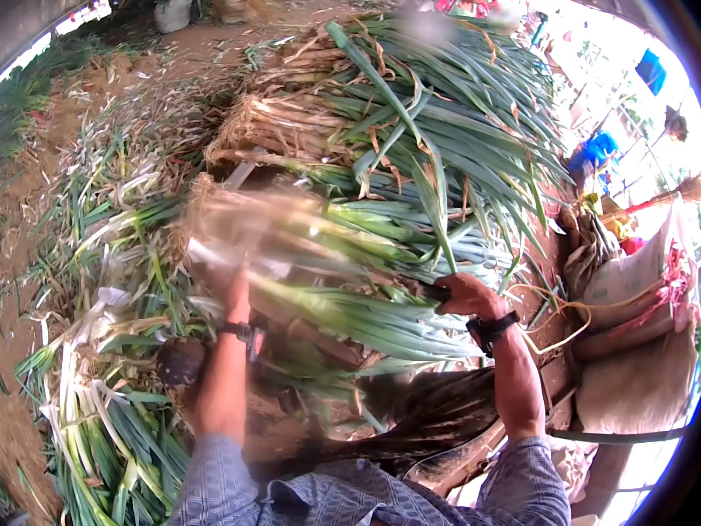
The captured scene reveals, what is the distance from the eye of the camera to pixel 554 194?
124.1 centimetres

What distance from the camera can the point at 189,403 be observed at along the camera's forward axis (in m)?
0.34

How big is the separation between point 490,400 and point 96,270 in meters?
1.36

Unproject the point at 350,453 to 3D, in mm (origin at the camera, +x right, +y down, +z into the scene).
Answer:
(13, 367, 423)

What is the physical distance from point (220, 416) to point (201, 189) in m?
0.52

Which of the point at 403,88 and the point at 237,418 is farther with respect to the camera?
the point at 403,88

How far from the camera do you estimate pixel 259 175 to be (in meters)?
1.10

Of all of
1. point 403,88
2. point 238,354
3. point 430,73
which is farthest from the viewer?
point 403,88

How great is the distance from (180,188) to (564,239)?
1875 mm

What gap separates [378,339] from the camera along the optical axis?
54.5cm

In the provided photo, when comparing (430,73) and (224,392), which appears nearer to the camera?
(224,392)

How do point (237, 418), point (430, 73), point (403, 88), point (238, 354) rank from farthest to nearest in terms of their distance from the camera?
point (403, 88)
point (430, 73)
point (238, 354)
point (237, 418)

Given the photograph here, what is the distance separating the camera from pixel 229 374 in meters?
0.38

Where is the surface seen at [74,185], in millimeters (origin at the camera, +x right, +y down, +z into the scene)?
(-1364, -381, 755)

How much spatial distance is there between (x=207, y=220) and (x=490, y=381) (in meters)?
0.71

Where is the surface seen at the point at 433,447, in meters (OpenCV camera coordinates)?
(0.160, 0.329, 0.383)

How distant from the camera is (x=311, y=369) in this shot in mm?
767

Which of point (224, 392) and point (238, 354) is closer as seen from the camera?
point (224, 392)

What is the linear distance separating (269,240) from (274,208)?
8.4 centimetres

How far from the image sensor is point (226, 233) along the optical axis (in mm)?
613

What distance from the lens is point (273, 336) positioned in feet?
2.57

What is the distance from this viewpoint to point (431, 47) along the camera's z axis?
1.533 ft

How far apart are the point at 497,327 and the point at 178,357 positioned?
525 millimetres
